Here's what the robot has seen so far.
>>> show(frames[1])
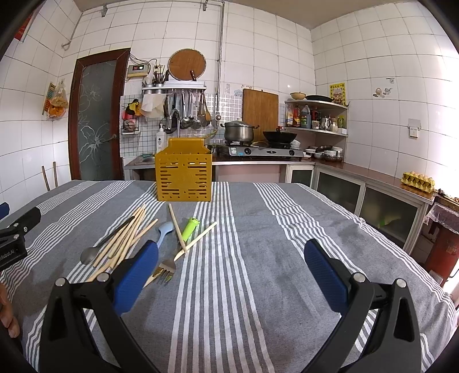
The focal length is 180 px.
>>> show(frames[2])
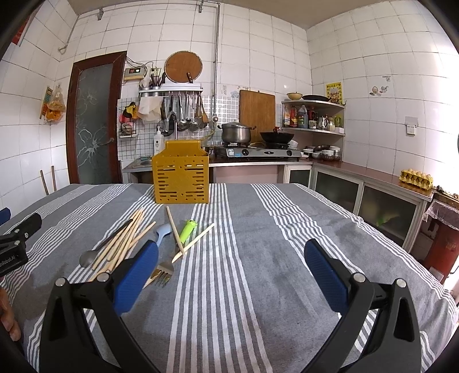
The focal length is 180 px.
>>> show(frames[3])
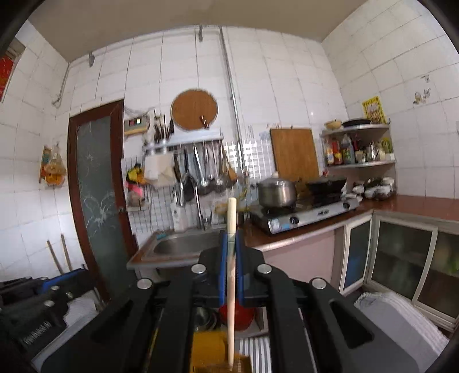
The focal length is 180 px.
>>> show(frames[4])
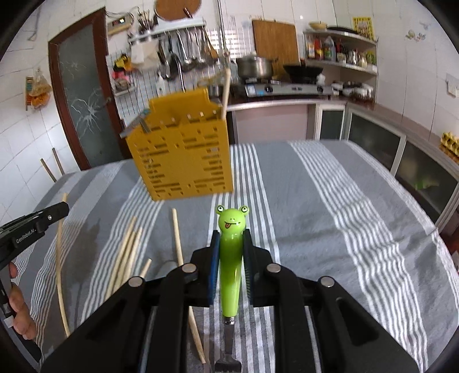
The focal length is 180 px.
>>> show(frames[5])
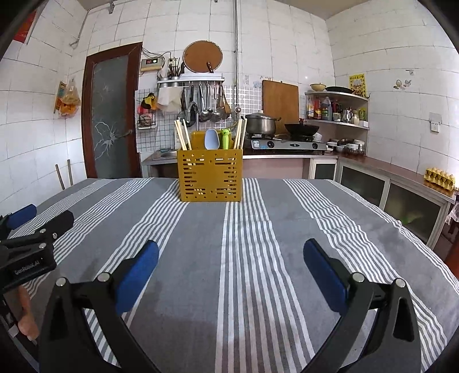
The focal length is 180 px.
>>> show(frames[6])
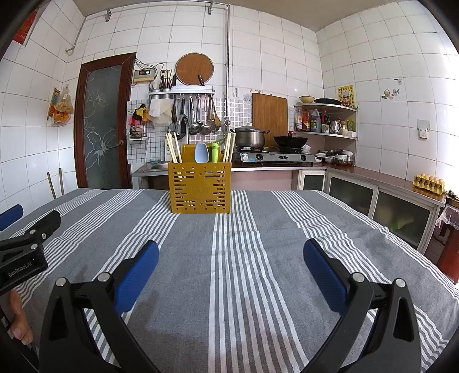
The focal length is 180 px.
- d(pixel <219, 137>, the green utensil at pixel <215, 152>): 122.5 centimetres
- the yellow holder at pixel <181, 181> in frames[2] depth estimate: 45.7 centimetres
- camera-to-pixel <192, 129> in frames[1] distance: 154.9 centimetres
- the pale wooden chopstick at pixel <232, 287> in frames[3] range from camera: 10.1 centimetres
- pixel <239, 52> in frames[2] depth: 152.5 centimetres
